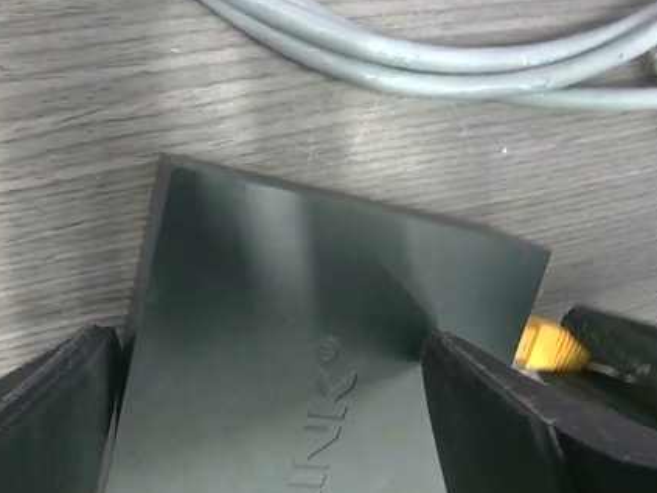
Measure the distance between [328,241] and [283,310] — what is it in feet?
0.061

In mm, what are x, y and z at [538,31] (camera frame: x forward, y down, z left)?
(174, -59, -58)

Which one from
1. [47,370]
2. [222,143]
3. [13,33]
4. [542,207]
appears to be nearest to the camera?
[47,370]

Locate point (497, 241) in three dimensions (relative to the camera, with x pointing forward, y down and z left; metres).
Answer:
(0.156, -0.001, -0.042)

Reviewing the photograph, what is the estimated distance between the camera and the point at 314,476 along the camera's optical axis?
0.153m

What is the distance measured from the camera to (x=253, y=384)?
0.142 meters

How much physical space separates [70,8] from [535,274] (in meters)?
0.129

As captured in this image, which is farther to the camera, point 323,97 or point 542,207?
point 542,207

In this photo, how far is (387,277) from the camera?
147 mm

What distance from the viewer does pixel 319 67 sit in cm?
15.0

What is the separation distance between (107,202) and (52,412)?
58 millimetres

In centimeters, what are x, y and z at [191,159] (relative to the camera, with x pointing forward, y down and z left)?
(14.4, -2.1, 3.3)

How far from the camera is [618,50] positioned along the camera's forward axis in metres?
0.165

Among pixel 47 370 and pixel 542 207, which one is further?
pixel 542 207

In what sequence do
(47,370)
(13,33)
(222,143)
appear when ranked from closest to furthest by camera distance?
(47,370) < (13,33) < (222,143)

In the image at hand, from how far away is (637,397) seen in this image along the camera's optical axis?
0.168 m

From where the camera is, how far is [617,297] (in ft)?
0.693

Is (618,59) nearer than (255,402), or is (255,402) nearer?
(255,402)

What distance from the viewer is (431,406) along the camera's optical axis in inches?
5.63

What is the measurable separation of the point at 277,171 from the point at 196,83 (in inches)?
1.16

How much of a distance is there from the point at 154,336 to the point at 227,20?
7.5 centimetres

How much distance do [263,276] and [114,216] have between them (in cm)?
4.0

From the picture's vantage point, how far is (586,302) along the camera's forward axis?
20.7 cm
